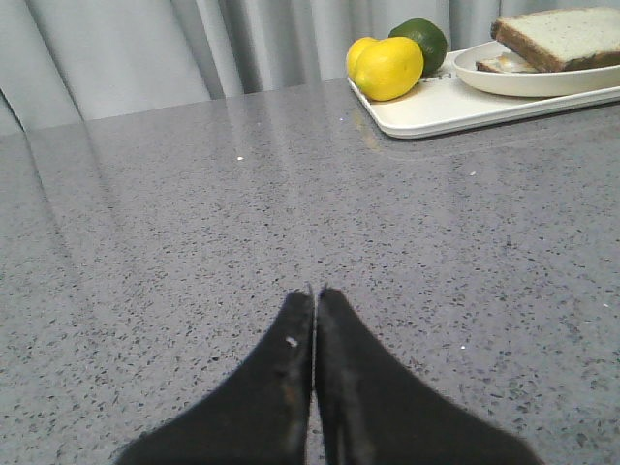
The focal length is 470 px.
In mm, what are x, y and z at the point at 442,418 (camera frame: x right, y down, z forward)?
(18, 28, 65)

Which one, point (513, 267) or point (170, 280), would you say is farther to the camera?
point (170, 280)

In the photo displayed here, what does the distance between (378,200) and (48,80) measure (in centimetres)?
56.5

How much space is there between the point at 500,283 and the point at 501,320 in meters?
0.024

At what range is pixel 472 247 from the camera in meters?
0.251

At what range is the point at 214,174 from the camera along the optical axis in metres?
0.418

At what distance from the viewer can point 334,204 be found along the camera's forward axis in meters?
0.325

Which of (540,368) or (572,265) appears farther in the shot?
(572,265)

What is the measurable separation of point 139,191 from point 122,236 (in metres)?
0.083

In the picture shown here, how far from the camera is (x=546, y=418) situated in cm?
16.2

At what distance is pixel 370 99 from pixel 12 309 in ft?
1.285

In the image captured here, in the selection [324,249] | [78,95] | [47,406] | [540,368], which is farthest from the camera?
[78,95]

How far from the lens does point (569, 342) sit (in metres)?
0.188

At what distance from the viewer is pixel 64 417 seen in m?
0.198

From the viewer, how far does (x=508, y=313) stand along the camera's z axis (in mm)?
207

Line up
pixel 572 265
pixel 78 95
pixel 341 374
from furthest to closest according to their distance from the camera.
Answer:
1. pixel 78 95
2. pixel 572 265
3. pixel 341 374

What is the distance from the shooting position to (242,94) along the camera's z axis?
68.5 cm

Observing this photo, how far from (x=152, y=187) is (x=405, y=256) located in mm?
254

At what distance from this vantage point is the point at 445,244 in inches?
10.16

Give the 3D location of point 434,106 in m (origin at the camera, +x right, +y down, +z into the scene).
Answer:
(0.125, -0.106, 0.483)

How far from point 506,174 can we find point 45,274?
0.309 m

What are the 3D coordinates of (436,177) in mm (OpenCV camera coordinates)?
(88, -23, 333)

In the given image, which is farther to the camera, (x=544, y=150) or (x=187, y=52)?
(x=187, y=52)
